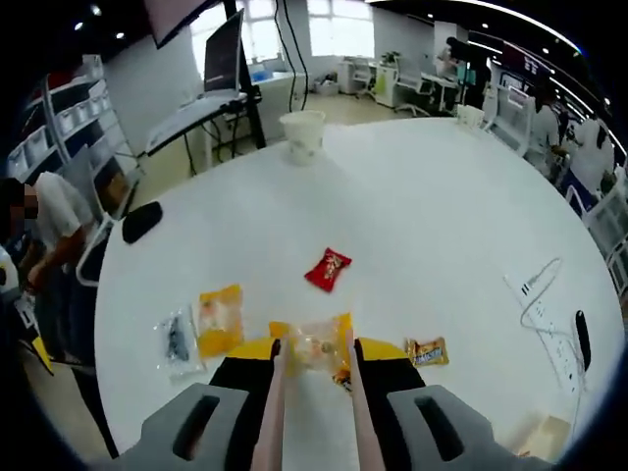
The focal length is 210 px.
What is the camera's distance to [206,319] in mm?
165

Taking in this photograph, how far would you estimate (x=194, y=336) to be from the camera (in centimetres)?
16.6

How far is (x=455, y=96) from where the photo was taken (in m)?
2.276

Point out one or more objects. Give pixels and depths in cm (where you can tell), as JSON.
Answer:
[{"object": "small orange-printed packet", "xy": [427, 350], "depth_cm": 14.6}, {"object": "yellow packet", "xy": [220, 317], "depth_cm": 16.6}, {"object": "red snack packet", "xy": [328, 269], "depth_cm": 20.2}, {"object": "power strip", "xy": [549, 314]}, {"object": "white round table", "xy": [431, 196], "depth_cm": 27.6}]

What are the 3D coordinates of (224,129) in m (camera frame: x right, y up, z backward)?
(-1.176, 1.446, -2.172)

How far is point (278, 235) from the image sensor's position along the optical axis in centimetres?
24.7

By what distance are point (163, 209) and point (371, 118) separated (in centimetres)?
300.0

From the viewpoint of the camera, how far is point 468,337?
0.498ft

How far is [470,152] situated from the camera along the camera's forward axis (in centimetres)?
37.8

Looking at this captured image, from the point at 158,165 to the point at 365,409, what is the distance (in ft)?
11.451

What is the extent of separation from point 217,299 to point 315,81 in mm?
4864

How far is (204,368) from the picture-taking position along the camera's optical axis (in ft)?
0.497

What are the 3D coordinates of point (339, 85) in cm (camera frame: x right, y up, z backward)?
(46.4, 329.4, -344.8)

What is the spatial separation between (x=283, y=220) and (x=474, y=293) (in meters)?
0.249

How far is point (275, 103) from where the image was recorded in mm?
1673

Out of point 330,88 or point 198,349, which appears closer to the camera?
point 198,349

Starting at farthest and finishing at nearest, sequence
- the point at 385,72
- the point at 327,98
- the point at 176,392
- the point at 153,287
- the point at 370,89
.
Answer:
the point at 327,98 > the point at 370,89 > the point at 385,72 > the point at 153,287 > the point at 176,392

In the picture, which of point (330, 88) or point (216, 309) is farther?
point (330, 88)
